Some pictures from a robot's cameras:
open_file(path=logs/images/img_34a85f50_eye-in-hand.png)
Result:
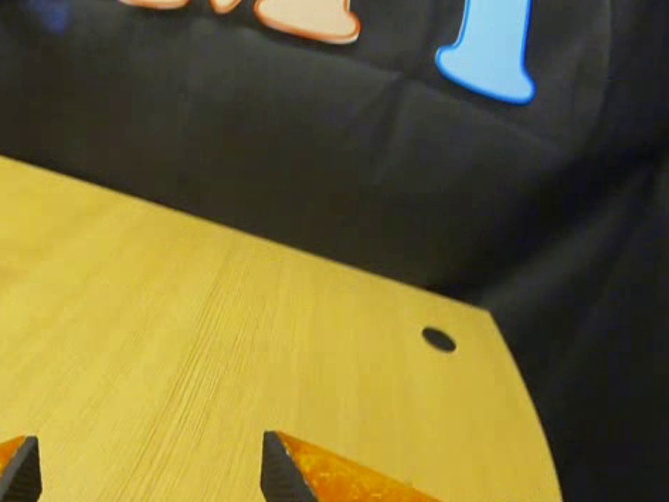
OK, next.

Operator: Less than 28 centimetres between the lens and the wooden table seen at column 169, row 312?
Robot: No.
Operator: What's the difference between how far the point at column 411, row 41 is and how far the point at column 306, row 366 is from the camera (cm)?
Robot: Approx. 15.6 centimetres.
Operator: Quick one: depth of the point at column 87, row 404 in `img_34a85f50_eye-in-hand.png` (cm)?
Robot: Approx. 29.5 centimetres.
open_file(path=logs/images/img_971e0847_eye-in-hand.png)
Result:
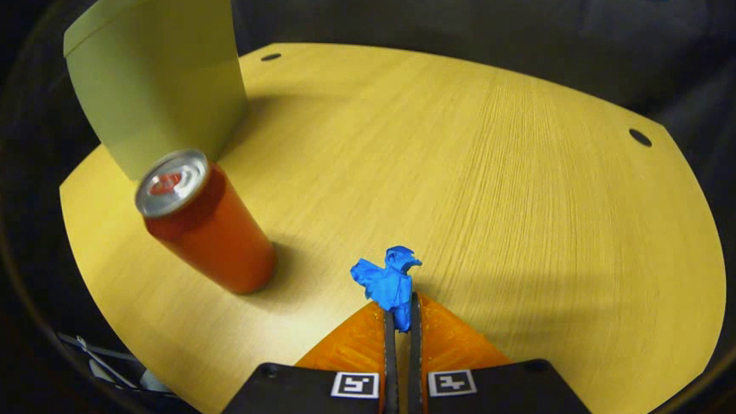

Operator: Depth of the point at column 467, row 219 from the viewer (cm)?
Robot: Approx. 23.1 centimetres.
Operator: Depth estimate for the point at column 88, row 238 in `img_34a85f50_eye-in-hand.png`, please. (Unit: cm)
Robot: Approx. 51.1 centimetres.
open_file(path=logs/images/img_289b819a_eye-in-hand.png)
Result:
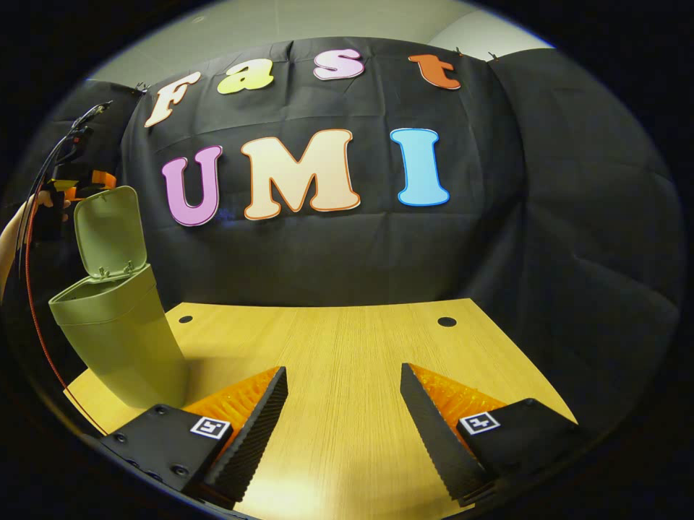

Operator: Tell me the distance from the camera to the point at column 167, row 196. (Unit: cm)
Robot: Approx. 69.4 centimetres.
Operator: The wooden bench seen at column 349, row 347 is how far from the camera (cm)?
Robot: Approx. 53.7 centimetres.
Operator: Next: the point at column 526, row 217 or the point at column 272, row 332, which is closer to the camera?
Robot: The point at column 272, row 332.
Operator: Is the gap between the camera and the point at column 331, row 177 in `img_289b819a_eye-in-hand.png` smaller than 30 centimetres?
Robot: No.
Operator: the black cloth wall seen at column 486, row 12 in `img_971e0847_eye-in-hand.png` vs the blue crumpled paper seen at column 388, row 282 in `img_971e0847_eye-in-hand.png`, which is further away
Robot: The black cloth wall.
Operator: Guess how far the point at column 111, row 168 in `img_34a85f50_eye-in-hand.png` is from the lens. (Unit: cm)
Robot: Approx. 65.6 centimetres.
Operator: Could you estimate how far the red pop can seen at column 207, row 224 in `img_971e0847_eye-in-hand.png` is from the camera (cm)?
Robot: Approx. 13.4 centimetres.
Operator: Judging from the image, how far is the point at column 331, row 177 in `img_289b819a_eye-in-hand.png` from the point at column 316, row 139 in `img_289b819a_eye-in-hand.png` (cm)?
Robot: Approx. 16.6 centimetres.
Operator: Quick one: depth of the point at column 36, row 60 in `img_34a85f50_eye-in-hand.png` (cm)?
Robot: Approx. 56.0 centimetres.
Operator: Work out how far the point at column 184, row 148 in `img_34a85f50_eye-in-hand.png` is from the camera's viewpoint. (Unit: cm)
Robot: Approx. 65.4 centimetres.
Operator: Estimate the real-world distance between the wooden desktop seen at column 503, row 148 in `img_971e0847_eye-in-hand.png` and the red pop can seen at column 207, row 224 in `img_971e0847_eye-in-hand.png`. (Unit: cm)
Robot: Approx. 31.5 centimetres.
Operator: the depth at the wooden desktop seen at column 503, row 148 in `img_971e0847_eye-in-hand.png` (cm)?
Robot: Approx. 29.5 centimetres.
